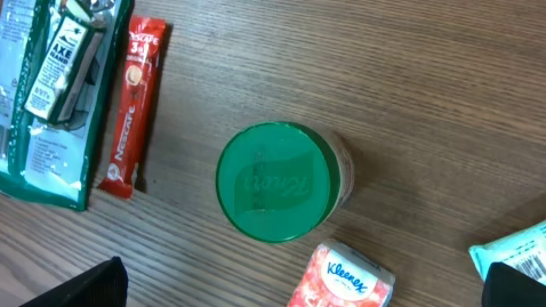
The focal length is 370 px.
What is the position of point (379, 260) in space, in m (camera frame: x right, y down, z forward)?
(0.077, 0.077, 0.260)

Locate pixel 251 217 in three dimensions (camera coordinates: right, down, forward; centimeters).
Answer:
(-1.1, 3.4, 20.3)

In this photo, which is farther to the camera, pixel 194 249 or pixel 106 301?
pixel 194 249

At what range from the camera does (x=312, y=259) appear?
0.257m

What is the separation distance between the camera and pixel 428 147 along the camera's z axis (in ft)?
0.804

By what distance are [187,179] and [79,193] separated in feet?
0.361

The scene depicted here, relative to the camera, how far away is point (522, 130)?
22.3cm

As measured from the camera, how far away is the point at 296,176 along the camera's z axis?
0.635 ft

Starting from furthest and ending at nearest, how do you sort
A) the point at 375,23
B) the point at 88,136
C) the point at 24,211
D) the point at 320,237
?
1. the point at 24,211
2. the point at 88,136
3. the point at 320,237
4. the point at 375,23

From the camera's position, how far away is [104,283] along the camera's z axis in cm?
8.9

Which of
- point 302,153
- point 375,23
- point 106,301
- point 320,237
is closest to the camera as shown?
point 106,301

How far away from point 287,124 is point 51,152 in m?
0.261

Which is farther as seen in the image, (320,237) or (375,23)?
(320,237)

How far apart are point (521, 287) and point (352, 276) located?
0.571ft

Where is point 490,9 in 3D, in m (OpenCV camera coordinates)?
(0.142, -0.094, 0.227)

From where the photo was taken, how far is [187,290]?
320mm

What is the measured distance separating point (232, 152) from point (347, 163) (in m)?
0.076

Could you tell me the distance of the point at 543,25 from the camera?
21.7 centimetres

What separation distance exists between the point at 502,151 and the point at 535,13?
90 mm

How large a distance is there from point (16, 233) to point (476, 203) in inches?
16.58

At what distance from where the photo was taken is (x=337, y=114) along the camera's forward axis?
267mm

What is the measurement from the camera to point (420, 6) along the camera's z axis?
0.243m

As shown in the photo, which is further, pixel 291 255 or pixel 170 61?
pixel 170 61
